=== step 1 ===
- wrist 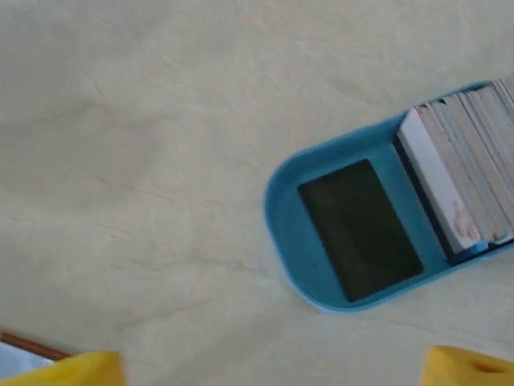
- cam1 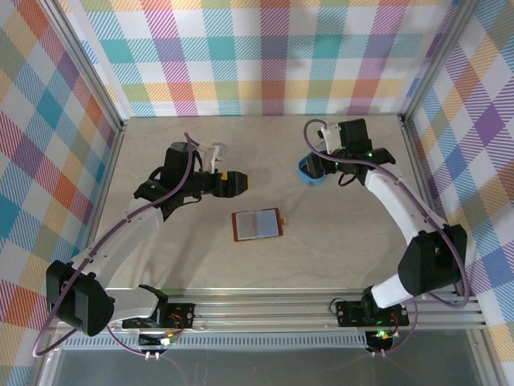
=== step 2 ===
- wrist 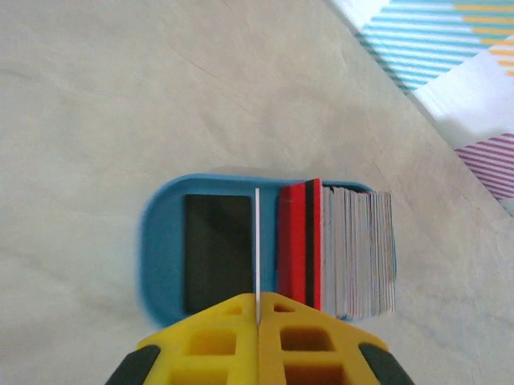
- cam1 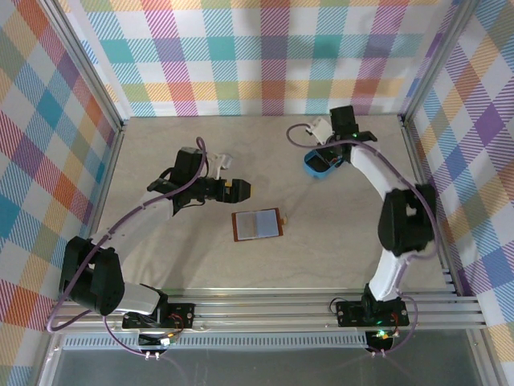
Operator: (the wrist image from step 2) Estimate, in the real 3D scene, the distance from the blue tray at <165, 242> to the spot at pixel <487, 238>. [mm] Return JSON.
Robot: {"answer_mm": 353}
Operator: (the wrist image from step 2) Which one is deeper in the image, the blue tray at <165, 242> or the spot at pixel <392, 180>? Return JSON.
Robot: {"answer": "spot at pixel <392, 180>"}
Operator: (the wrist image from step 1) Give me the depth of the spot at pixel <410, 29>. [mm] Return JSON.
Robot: {"answer_mm": 345}
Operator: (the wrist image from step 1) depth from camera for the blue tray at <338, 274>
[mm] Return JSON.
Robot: {"answer_mm": 284}
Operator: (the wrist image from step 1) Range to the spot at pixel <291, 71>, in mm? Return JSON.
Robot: {"answer_mm": 340}
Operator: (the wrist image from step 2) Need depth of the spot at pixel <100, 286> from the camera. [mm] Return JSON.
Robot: {"answer_mm": 208}
